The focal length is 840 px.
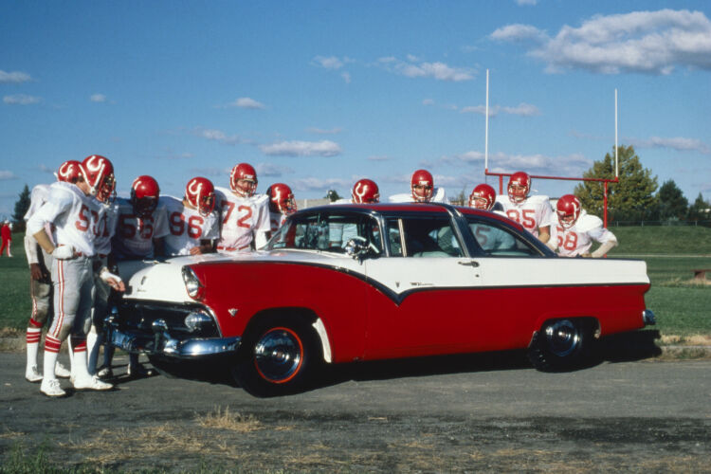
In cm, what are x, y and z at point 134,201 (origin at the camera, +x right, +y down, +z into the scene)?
(-220, -35, 834)

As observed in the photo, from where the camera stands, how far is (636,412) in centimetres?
638

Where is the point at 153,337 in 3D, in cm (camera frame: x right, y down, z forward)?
(-161, 80, 669)

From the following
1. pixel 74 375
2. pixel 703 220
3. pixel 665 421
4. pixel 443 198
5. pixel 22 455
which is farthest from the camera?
pixel 703 220

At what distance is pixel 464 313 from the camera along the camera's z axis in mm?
7641

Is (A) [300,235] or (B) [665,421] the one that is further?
(A) [300,235]

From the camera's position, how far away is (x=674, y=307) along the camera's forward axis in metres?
14.1

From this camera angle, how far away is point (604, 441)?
5.45 m

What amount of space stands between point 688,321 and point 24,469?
991cm

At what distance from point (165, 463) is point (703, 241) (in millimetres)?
57041

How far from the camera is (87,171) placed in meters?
7.17

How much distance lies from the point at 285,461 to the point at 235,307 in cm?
183

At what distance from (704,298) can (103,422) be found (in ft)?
44.2

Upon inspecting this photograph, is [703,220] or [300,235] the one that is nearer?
[300,235]

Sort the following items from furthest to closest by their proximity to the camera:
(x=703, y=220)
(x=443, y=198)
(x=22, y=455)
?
(x=703, y=220) → (x=443, y=198) → (x=22, y=455)

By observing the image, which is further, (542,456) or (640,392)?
(640,392)

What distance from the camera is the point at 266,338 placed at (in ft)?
22.1

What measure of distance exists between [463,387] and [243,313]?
2.18m

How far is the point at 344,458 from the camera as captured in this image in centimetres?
496

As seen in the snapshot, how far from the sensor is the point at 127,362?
885cm

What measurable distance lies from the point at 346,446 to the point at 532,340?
133 inches

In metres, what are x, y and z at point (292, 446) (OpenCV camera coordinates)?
(-0.39, 1.31, 5.25)

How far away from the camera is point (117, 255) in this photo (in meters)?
8.30
